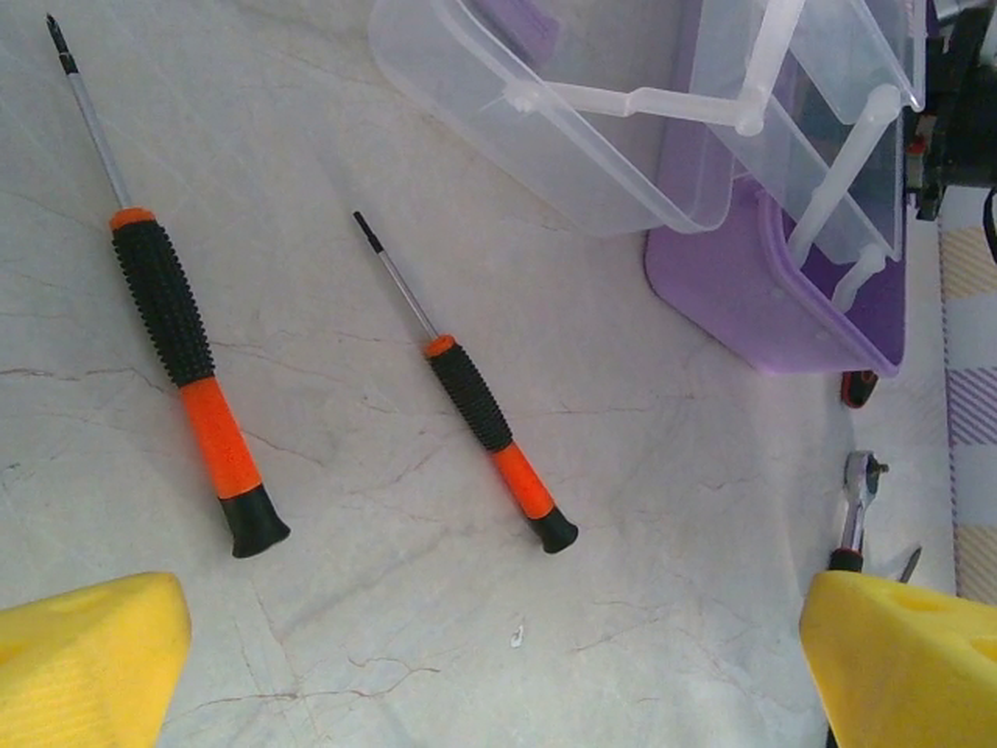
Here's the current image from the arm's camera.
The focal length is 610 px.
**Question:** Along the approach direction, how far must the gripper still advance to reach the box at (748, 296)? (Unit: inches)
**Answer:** 7.9 inches

